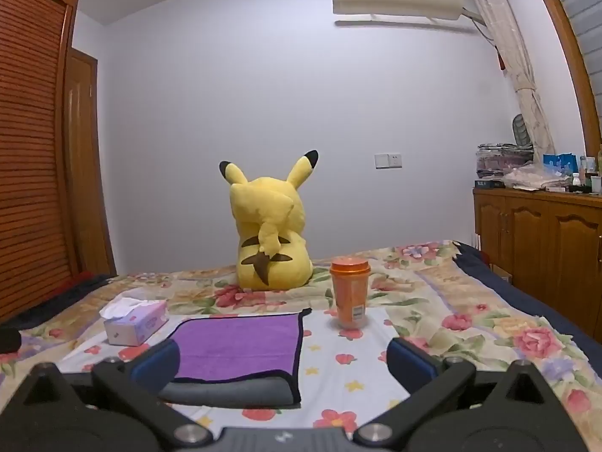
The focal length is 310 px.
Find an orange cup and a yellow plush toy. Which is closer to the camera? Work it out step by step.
Orange cup: at (350, 273), depth ≈ 58.7 cm
Yellow plush toy: at (267, 211), depth ≈ 90.3 cm
Comparison: 58.7 < 90.3
Closer to the camera: orange cup
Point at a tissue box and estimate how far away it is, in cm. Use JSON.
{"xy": [131, 330], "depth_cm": 60.2}
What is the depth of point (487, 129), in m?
1.647
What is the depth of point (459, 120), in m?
1.669
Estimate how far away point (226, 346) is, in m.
0.589
